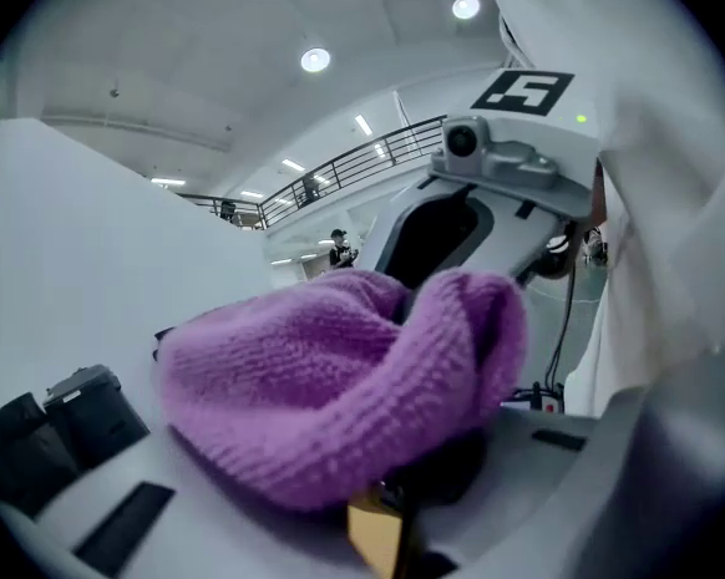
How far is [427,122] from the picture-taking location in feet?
9.882

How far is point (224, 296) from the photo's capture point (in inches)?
81.34

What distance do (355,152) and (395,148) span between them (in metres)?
0.937

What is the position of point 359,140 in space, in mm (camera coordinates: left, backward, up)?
(89, -5413, 5135)

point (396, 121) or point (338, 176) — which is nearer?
point (338, 176)

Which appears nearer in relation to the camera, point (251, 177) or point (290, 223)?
point (290, 223)

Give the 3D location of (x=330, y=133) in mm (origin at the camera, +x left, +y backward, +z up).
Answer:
(980, -4816, 4888)

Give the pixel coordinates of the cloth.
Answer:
(336, 385)

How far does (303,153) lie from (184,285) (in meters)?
5.939

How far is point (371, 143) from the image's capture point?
11.673ft

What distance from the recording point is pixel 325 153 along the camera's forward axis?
5745 mm

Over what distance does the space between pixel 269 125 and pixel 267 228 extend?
2.898 metres

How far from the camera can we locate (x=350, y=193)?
3.706 meters

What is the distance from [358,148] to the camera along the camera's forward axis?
3635mm

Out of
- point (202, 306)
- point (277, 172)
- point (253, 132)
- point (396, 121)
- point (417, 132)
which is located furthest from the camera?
point (277, 172)

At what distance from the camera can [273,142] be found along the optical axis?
412.1 cm

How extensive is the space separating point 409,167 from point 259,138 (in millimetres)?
4270

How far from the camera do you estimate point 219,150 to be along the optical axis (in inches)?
156.08
